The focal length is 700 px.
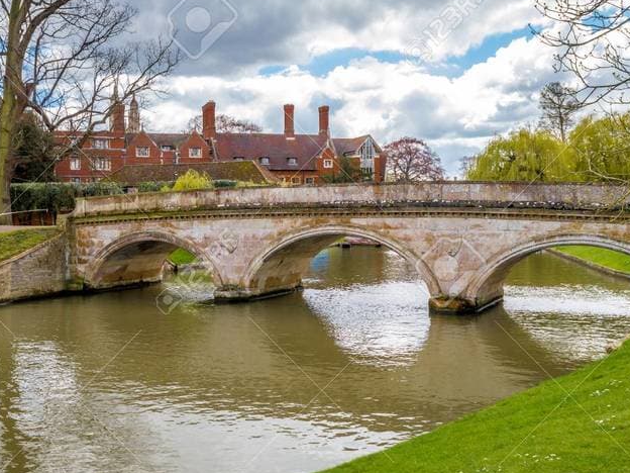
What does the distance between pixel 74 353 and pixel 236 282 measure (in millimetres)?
9048

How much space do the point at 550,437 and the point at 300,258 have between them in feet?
73.2

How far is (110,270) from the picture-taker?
31938mm

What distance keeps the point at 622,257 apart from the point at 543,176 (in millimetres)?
5797

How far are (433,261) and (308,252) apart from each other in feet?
25.6

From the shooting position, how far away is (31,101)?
27.6 m

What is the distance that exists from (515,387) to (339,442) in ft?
17.2

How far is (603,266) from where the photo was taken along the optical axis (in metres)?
35.9

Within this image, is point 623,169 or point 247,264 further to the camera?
point 623,169

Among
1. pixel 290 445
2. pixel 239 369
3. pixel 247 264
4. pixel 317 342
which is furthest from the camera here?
pixel 247 264

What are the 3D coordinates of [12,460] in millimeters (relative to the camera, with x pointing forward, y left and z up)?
(11577, 4961, -3669)

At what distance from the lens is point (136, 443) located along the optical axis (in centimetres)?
1232

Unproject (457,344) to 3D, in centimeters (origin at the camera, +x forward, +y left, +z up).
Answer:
(1981, -405, -304)

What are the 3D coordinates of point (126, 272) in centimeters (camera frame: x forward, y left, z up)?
(3308, 887, -169)

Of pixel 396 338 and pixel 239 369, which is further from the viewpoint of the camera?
pixel 396 338

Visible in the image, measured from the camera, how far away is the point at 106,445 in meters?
12.2

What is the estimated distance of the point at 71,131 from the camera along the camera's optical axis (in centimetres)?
2895

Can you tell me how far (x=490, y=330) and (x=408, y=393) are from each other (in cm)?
714

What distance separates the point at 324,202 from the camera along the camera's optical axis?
2569 cm

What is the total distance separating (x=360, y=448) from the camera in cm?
1197

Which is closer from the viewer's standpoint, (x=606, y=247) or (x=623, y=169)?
(x=606, y=247)

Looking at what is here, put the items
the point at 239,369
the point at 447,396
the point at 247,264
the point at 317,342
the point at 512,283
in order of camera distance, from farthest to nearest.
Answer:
the point at 512,283, the point at 247,264, the point at 317,342, the point at 239,369, the point at 447,396

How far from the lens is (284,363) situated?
18247 mm
